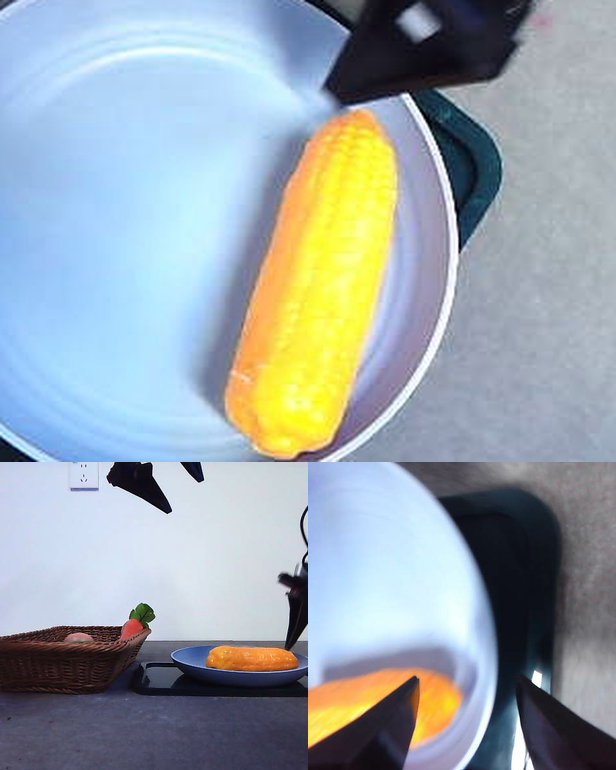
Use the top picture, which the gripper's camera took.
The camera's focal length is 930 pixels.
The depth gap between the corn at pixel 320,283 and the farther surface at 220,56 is 6.2 centimeters.
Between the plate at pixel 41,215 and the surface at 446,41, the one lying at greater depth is the plate at pixel 41,215.
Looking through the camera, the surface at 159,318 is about 36.2 centimeters away.
